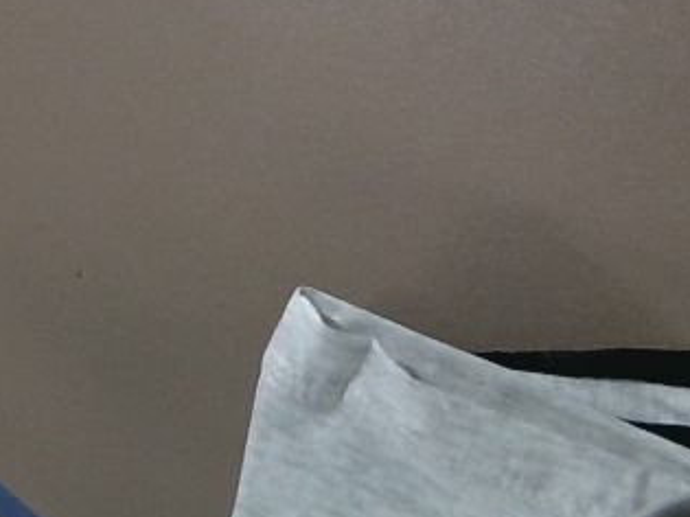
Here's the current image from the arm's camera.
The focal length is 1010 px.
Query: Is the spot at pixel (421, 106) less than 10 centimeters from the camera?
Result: No.
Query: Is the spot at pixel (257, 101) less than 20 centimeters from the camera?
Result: No.
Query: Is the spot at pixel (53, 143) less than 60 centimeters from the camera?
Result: Yes.
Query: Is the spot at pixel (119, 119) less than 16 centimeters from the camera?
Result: No.
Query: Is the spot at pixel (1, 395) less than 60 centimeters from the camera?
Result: Yes.
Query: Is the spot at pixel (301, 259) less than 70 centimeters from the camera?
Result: Yes.
